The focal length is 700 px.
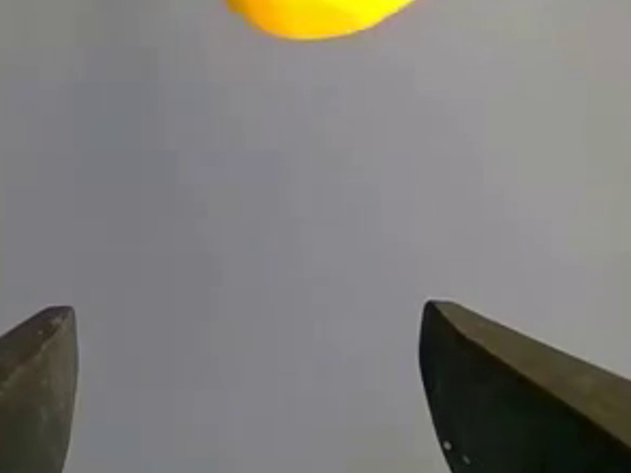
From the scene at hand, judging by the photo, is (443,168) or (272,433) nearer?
(272,433)

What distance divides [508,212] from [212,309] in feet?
0.55

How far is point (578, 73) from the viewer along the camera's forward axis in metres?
0.46

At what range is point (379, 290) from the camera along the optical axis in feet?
1.04

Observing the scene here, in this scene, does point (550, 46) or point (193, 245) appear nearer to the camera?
point (193, 245)

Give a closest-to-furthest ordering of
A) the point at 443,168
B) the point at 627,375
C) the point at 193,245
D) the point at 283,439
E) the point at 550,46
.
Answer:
the point at 283,439, the point at 193,245, the point at 627,375, the point at 443,168, the point at 550,46

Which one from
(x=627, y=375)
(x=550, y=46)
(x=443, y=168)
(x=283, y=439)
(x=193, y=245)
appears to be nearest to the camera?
(x=283, y=439)

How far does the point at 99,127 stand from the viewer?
1.054 feet

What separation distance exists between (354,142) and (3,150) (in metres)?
0.17

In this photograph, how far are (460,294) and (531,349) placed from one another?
0.24m

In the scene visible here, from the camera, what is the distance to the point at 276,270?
1.005 feet

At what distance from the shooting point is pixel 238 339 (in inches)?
11.08

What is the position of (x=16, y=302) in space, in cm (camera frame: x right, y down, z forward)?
(-11.7, 2.6, 25.7)

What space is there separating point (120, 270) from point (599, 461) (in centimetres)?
23.3

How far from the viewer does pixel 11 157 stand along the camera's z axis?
11.64 inches

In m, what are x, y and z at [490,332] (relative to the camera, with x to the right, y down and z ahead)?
(0.023, 0.013, 0.101)

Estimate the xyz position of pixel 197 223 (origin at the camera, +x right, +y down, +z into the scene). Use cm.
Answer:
(-5.3, -0.6, 30.7)

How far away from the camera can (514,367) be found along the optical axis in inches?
3.49

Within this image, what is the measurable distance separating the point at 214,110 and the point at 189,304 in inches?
4.52

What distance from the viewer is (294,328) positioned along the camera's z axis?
0.29 meters

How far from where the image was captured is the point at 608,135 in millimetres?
434

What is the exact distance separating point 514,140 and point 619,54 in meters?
0.14

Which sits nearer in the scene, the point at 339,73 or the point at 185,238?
the point at 185,238
